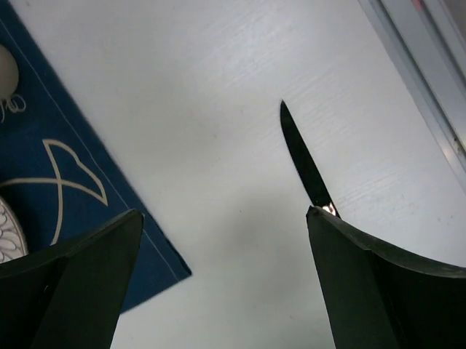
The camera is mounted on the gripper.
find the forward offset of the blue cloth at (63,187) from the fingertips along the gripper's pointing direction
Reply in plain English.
Roughly 4.8in ahead of the tips.
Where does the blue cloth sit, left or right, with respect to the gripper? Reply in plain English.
Going by the photo, left.
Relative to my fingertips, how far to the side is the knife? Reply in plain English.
Maybe 3.3in right.
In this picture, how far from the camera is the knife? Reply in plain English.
11.6in or so.
